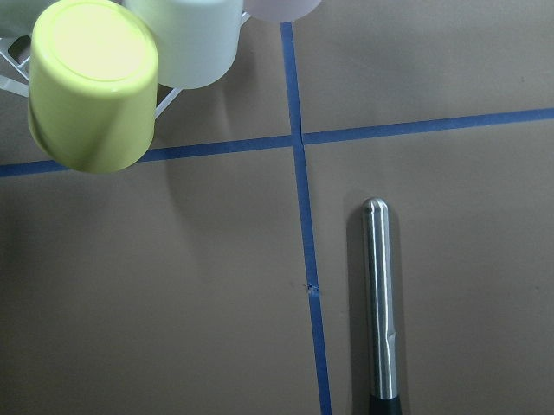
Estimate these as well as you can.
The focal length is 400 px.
the steel muddler camera range (cm): 34.4
pixel column 396, row 271 observed depth (cm): 36.1
